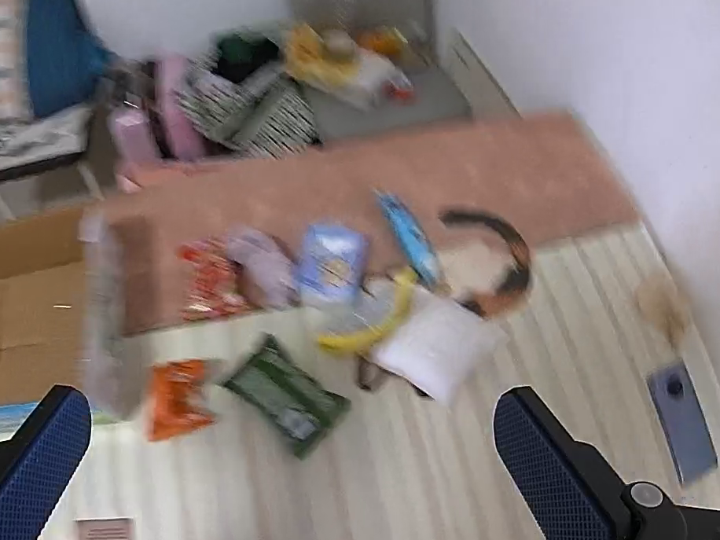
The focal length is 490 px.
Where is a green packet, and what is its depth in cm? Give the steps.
Location: (266, 382)
Edges: (247, 357), (328, 433)
Span in pixels = sqrt((328 - 247)^2 + (433 - 357)^2) = 111 px
Real span: about 11.9 cm
Distance from the camera = focal length * real span / span in pixels = 490 * 11.9 / 111 = 52.5 cm
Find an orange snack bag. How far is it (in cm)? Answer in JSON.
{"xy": [175, 413], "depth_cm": 48.2}
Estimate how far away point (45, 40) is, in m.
1.048
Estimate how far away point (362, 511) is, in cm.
41.8
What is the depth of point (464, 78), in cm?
113.4
